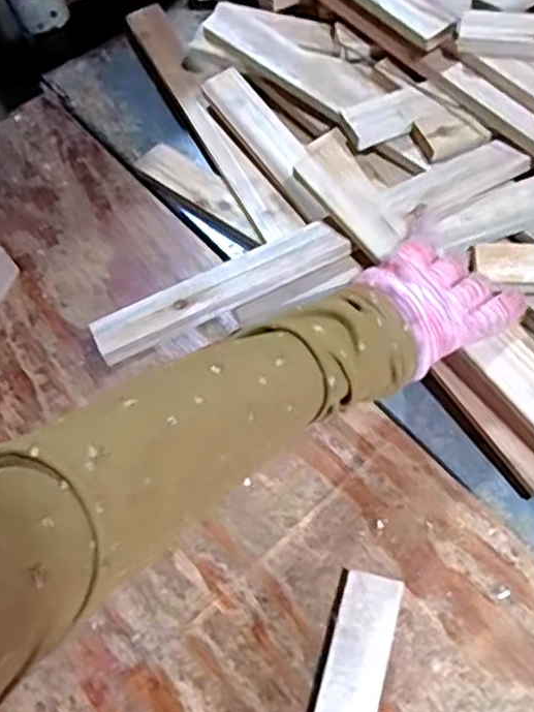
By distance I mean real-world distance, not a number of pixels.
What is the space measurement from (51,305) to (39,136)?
20.6 centimetres

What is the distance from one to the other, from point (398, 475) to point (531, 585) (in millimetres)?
124

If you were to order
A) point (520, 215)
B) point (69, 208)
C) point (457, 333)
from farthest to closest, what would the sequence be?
point (69, 208)
point (520, 215)
point (457, 333)

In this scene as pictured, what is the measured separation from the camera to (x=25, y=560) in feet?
0.916

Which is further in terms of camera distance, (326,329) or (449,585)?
(449,585)

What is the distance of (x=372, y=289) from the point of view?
0.483 meters

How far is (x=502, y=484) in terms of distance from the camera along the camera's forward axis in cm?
54.3

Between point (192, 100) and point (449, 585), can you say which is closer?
point (449, 585)

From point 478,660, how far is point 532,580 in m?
0.069

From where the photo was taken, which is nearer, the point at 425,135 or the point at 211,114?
the point at 425,135

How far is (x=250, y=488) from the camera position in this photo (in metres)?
0.555

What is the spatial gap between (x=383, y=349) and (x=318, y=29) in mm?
436

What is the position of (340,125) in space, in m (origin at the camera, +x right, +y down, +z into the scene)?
(0.068, -0.209, 0.645)

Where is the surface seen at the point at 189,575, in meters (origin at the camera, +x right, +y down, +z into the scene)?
(-0.056, 0.163, 0.535)

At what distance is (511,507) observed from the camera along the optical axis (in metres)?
0.532

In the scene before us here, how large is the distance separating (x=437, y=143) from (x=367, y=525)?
0.338 m

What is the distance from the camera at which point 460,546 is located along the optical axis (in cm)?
51.1

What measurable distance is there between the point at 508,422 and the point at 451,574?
12.0cm

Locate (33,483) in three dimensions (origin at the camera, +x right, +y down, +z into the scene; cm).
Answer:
(-9.4, 5.2, 30.2)

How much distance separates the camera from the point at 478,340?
0.520 metres

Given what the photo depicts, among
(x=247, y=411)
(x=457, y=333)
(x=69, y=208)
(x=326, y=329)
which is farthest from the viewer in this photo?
(x=69, y=208)

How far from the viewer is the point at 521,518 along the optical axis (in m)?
0.527

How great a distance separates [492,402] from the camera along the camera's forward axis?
51.8 cm
